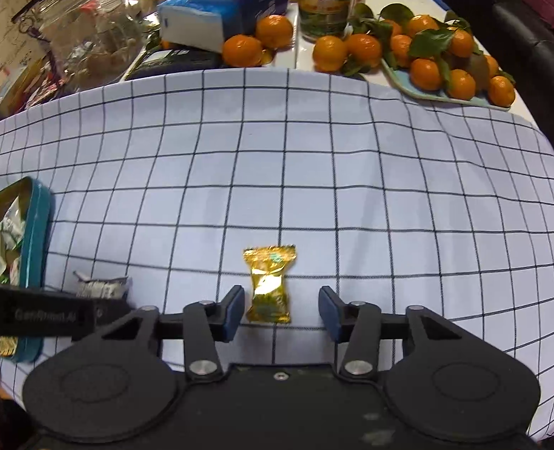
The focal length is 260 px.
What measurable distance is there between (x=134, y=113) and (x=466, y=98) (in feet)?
1.21

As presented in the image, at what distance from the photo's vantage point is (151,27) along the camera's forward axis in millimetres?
288

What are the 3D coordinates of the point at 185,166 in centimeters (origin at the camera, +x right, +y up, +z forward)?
(-8.2, 5.2, 22.4)

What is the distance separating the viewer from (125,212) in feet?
0.69

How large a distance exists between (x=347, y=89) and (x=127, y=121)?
0.23m

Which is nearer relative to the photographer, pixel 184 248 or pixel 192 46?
pixel 184 248

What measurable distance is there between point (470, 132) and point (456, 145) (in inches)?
1.64

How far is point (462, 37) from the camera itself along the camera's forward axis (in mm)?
181

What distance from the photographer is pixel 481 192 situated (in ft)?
0.63

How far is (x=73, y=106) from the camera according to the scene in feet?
0.75

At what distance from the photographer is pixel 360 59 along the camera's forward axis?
23.9 centimetres

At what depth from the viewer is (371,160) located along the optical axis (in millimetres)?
210

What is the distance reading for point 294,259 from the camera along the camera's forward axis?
18.0 cm

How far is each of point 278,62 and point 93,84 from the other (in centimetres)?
27.7

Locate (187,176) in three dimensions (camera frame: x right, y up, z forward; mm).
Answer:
(-78, 43, 220)

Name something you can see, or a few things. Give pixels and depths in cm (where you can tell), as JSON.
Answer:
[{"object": "silver packet", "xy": [101, 286]}, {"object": "tin", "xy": [36, 242]}, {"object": "dark seat", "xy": [525, 40]}, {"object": "blue-and-white pack", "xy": [201, 21], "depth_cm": 21.6}, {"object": "gold-wrapped candy", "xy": [271, 284], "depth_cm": 16.9}, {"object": "green jar", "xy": [324, 19], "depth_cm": 24.9}]

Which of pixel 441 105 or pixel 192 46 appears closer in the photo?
pixel 441 105

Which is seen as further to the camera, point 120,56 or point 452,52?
point 120,56
